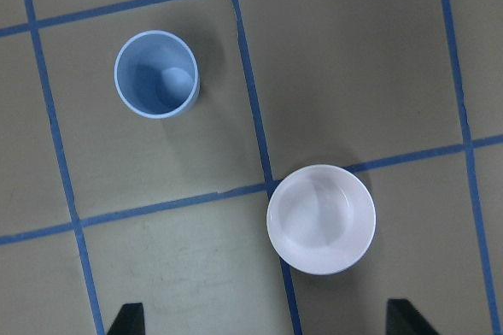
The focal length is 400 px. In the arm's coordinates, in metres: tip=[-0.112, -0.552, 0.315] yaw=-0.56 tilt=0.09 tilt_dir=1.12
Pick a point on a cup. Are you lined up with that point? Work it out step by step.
Cup: pixel (156, 73)
Going straight down, the gripper lands at: (247, 208)
Gap right in the image ~ -0.104 m
Gap up in the image ~ 0.162 m
Image right, in the arm's axes = (cos(yaw), sin(yaw)) = (cos(-0.56), sin(-0.56)) = (0.847, -0.531)
Image up, in the arm's axes = (-sin(yaw), cos(yaw)) = (0.531, 0.847)
Move = gap right * image right + gap up * image up = -0.104 * (0.847, -0.531) + 0.162 * (0.531, 0.847) = (-0.002, 0.192) m
Goal = tip + move = (-0.112, -0.552) + (-0.002, 0.192) = (-0.114, -0.360) m
Length of the move = sqrt((-0.002)**2 + 0.192**2) = 0.192 m
Lined up (within 0.02 m)? 0.192 >= 0.02, so no
